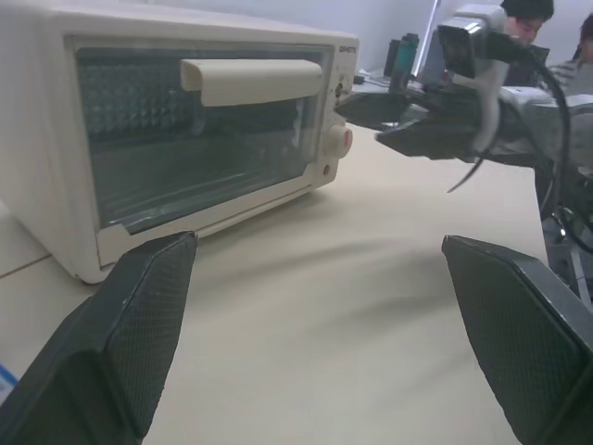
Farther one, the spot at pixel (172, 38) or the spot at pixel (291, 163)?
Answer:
The spot at pixel (291, 163).
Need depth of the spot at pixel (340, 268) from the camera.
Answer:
323 millimetres.
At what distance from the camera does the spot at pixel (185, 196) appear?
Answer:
294 millimetres.
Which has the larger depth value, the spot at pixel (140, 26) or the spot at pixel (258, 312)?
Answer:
The spot at pixel (258, 312).
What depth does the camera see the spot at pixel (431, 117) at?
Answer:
305 millimetres.
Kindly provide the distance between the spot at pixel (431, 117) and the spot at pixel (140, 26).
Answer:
227 millimetres.
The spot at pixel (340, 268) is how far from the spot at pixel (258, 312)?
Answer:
90 millimetres.
